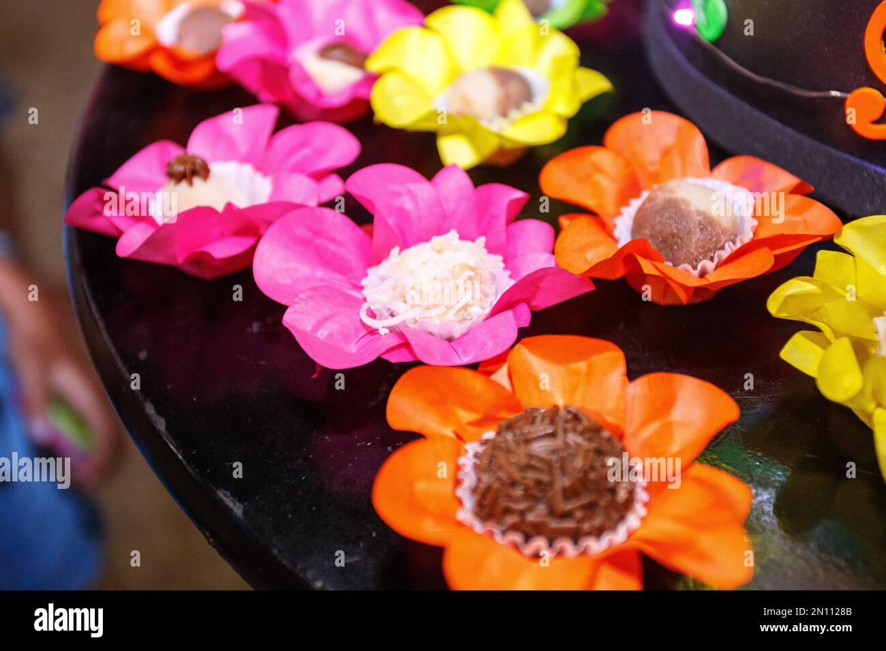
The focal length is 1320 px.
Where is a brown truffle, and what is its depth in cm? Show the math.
Pixel: (551, 477)
Edge pixels: (475, 467), (632, 488)
Apparent size = √((632 - 475)² + (488 - 467)²) = 158 px
Real size ≈ 3.0 cm
Distance = focal length × real size / apparent size = 1320 × 3.0 / 158 = 25.1 cm
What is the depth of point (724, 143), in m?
0.345
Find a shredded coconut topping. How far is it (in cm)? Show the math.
Pixel: (434, 286)
Edge pixels: (363, 304), (507, 270)
Apparent size = √((507 - 363)² + (304 - 270)²) = 148 px
Real size ≈ 3.2 cm
Distance = focal length × real size / apparent size = 1320 × 3.2 / 148 = 28.5 cm
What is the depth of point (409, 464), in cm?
25.5
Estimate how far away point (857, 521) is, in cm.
26.0
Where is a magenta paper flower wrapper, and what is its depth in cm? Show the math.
Pixel: (412, 270)
Edge pixels: (255, 278), (585, 278)
Apparent size = 585 - 255 = 330 px
Real size ≈ 7.4 cm
Distance = focal length × real size / apparent size = 1320 × 7.4 / 330 = 29.6 cm
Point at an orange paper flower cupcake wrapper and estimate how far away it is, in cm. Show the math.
Pixel: (601, 397)
Edge pixels: (388, 421), (750, 492)
Apparent size = √((750 - 388)² + (492 - 421)²) = 369 px
Real size ≈ 7.2 cm
Distance = focal length × real size / apparent size = 1320 × 7.2 / 369 = 25.8 cm
